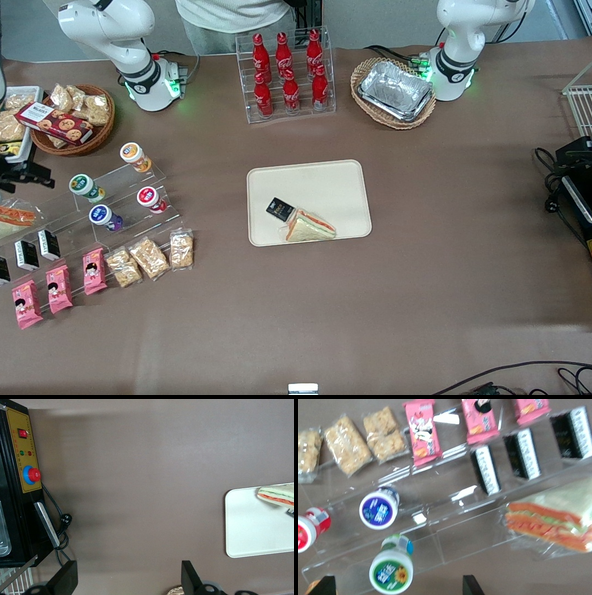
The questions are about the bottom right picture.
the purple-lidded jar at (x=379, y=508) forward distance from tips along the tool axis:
16.2 centimeters
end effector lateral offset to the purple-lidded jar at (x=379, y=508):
4.3 centimeters to the left
